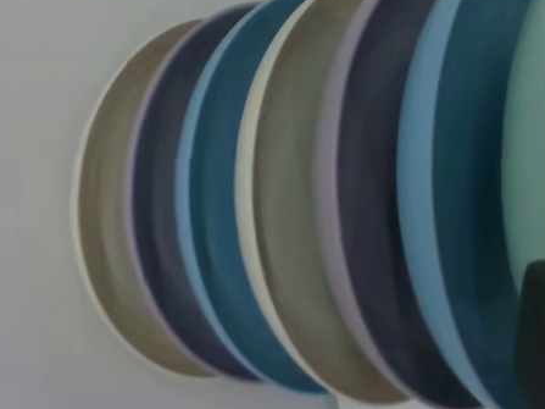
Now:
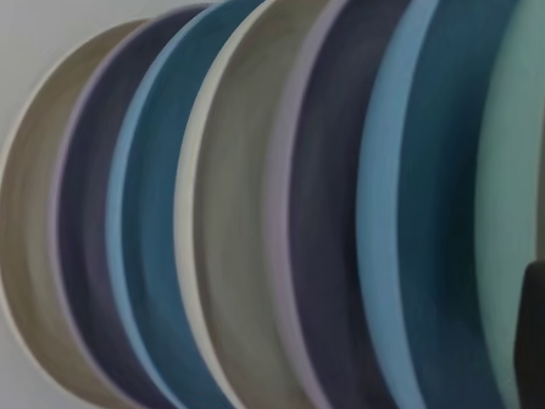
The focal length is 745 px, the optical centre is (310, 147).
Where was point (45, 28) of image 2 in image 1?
[109, 31]
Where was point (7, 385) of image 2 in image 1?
[91, 352]
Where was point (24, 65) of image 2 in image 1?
[92, 65]
